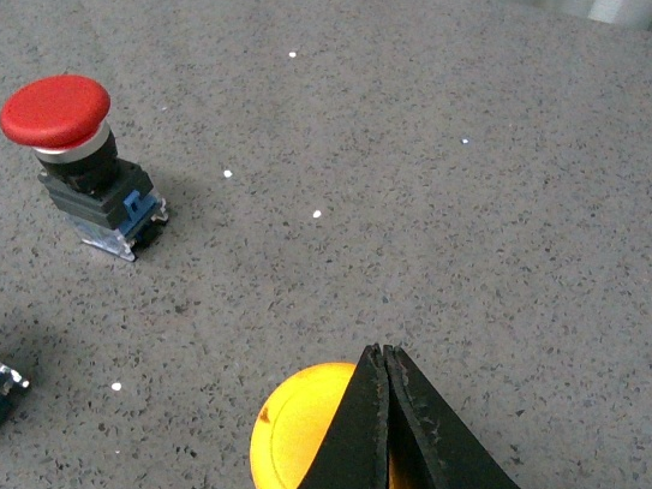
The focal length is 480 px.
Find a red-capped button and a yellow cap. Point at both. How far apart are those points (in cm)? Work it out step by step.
Red-capped button: at (55, 112), depth ≈ 16.9 cm
Yellow cap: at (293, 422), depth ≈ 10.3 cm
Offset across the image ≈ 12.5 cm
Depth offset = 16.9 - 10.3 = 6.6 cm
Distance = √(offset across the image² + depth offset²) = √(12.5² + 6.6²) = 14.1 cm
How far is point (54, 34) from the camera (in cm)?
33.2
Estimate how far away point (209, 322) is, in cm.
20.0
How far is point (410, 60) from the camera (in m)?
0.307
